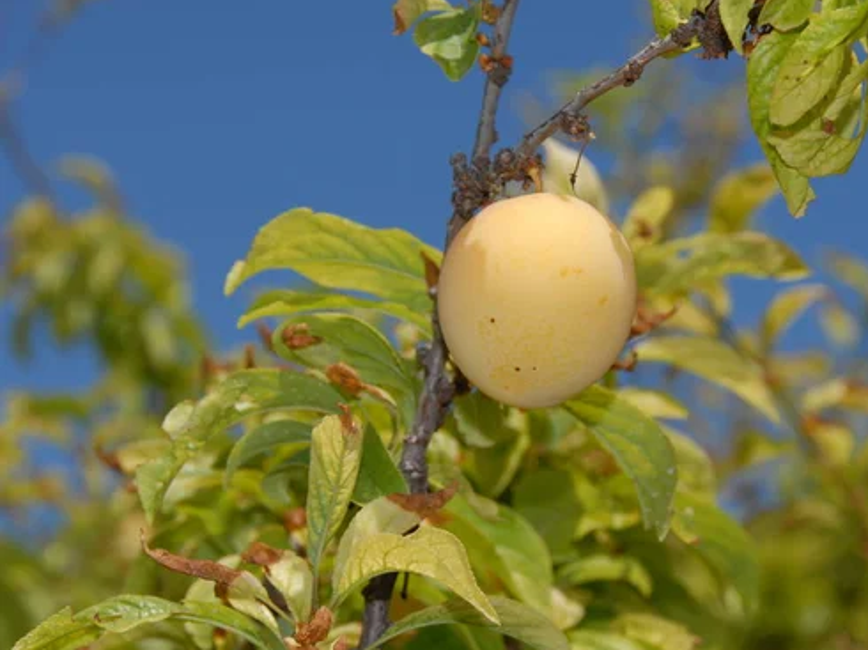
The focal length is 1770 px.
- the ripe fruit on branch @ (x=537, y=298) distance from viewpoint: 33.5 cm.
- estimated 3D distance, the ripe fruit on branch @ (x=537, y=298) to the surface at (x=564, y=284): 0.6 cm.
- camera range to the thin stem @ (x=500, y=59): 34.7 cm.
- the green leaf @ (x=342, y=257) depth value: 36.8 cm.
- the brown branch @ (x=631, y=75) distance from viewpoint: 32.2 cm.
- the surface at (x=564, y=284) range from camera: 33.5 cm.
